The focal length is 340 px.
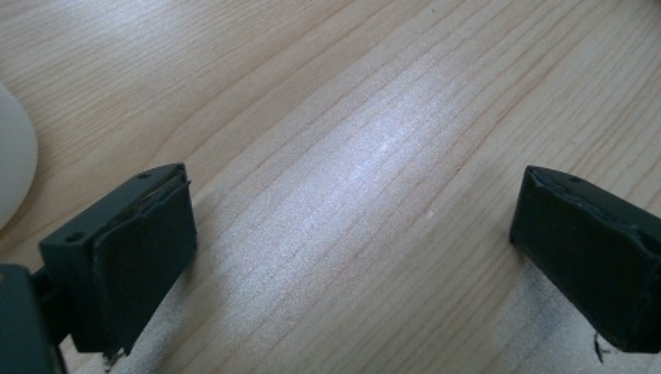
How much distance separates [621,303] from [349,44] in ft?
0.387

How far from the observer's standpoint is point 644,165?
121 mm

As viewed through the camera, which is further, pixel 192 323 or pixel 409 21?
pixel 409 21

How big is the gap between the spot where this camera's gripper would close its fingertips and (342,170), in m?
0.012

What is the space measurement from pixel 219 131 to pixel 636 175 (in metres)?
0.151

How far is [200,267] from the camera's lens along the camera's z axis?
0.106 metres

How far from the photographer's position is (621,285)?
0.203 ft

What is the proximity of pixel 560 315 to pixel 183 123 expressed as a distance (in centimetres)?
14.0

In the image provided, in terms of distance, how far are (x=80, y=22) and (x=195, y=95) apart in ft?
0.203

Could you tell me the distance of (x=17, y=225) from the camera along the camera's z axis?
108 millimetres

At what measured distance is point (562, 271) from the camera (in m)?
0.080

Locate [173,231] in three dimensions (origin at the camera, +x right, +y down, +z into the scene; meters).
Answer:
(-0.038, 0.011, 0.082)

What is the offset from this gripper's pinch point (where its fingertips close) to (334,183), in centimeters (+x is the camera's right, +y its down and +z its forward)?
(-0.9, -0.3, 0.5)

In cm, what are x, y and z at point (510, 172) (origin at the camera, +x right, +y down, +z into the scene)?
(6.4, -0.5, 12.0)

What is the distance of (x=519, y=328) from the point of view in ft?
0.338

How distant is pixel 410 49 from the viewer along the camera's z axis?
13.7 cm

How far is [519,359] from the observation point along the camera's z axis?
3.96 inches

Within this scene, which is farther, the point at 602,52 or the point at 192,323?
the point at 602,52

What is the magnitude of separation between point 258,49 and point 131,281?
0.328 ft

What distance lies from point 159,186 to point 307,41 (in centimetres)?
8.7

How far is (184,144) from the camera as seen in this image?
0.120 m

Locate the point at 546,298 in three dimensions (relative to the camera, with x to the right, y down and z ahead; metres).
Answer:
(0.068, 0.035, 0.106)

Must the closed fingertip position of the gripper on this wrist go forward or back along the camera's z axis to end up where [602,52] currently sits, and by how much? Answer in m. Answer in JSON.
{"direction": "forward", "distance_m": 0.029}

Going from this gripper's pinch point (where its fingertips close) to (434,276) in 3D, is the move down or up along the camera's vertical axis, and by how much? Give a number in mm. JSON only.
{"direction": "down", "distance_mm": 26}
